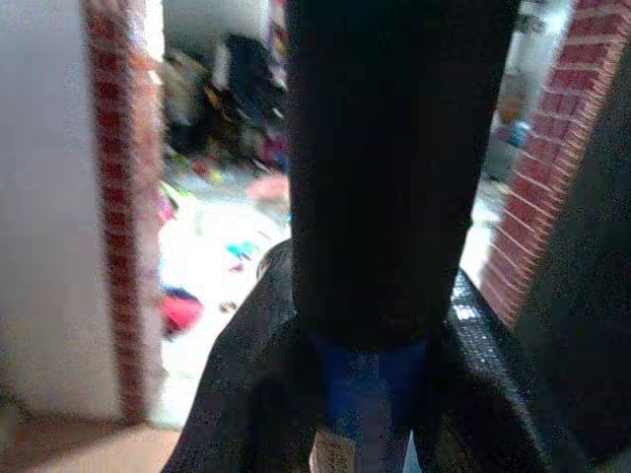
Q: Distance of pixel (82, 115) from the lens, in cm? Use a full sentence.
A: The camera sees pixel (82, 115) at a depth of 74.4 cm.
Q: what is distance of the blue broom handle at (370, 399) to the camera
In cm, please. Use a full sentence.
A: The camera sees the blue broom handle at (370, 399) at a depth of 6.5 cm.
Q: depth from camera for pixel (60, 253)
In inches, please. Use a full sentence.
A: The camera is separated from pixel (60, 253) by 33.6 in.
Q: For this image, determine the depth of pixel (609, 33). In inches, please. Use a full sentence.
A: Relative to the camera, pixel (609, 33) sits at a depth of 29.7 in.
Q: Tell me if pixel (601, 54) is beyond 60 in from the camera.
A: nope
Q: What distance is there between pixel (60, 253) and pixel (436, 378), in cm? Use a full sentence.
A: Measured point to point, pixel (60, 253) and pixel (436, 378) are 97.5 cm apart.
